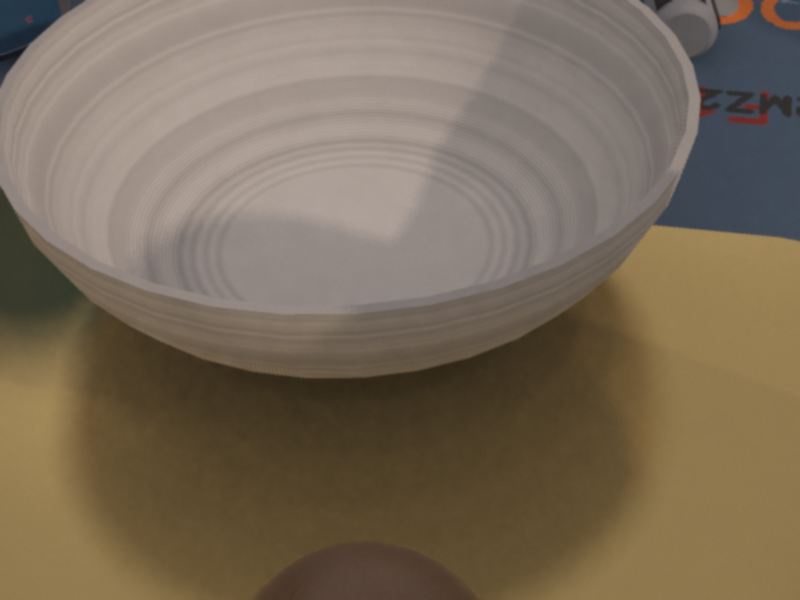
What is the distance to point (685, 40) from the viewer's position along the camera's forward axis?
505 mm

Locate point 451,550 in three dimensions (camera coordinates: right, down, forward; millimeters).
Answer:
(12, 60, 349)

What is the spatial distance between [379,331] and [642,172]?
114mm

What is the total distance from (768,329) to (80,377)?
19.0 centimetres

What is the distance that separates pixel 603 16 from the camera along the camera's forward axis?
1.446 ft

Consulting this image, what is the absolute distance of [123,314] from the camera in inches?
13.95

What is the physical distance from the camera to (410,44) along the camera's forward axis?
478 millimetres

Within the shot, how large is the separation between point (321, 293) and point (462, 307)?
9.3 cm

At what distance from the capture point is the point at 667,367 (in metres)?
0.395

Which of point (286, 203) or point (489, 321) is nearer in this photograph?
point (489, 321)

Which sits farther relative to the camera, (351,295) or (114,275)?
(351,295)

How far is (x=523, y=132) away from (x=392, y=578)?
0.216m

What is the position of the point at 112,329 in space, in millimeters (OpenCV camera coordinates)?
(-81, 8, 415)

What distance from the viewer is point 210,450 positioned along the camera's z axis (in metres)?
0.377

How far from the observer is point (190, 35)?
18.34 inches

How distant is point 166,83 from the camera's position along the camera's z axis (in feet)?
1.510

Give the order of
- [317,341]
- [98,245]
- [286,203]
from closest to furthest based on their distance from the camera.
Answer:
[317,341]
[98,245]
[286,203]
